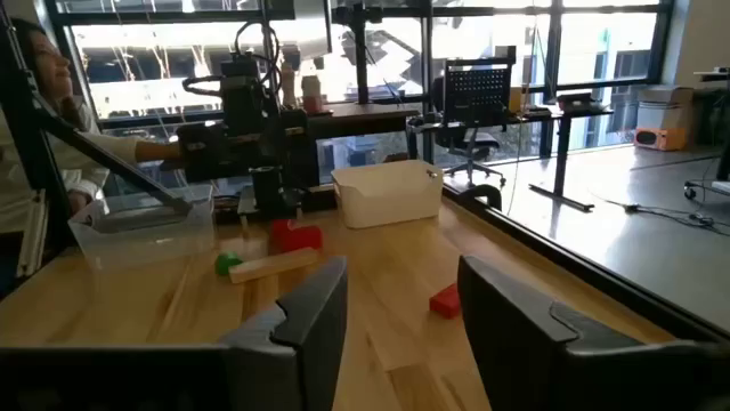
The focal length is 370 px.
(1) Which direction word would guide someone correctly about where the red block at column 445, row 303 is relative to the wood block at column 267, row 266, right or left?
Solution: right
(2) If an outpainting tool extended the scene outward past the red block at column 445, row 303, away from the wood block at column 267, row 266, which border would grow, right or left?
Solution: right
